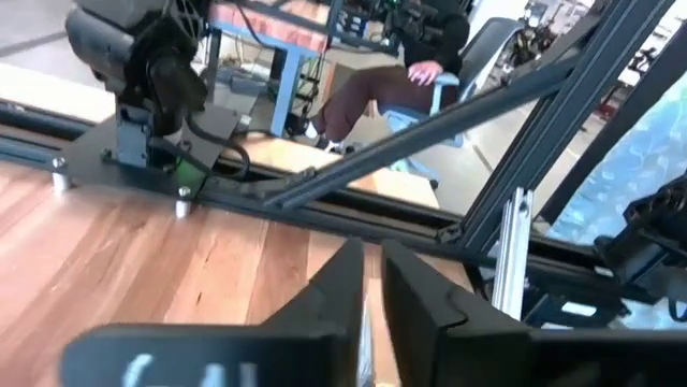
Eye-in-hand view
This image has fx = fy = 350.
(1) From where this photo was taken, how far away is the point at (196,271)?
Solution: It's about 0.280 m away.
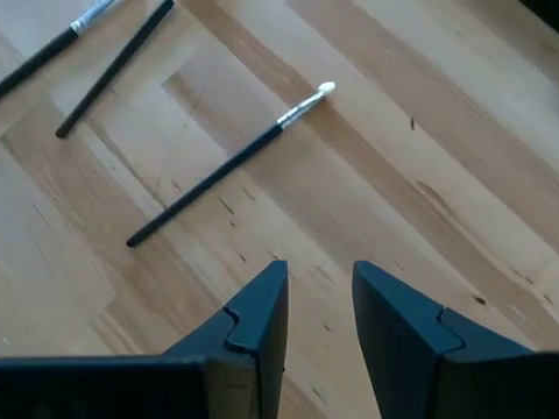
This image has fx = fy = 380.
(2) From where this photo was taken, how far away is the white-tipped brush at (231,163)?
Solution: It's about 0.211 m away.
